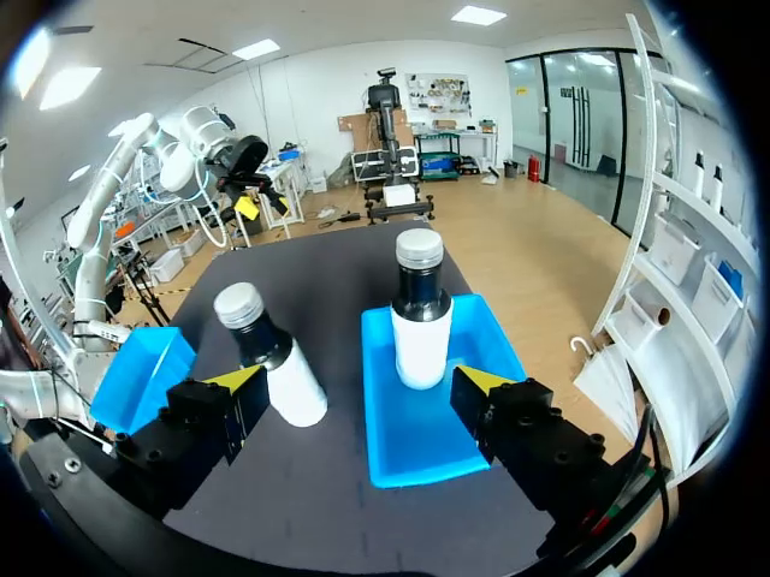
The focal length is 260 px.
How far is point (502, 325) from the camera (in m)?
1.307
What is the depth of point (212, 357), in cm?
38.3
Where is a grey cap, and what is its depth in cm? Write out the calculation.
Location: (418, 245)
Opposite edges: (396, 248), (443, 248)
Apparent span = 443 - 396 = 47 px
Real span: about 3.9 cm
Distance = focal length * real span / apparent span = 260 * 3.9 / 47 = 21.6 cm
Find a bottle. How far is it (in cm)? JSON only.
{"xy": [297, 397], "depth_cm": 24.3}
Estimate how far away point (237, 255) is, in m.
0.703
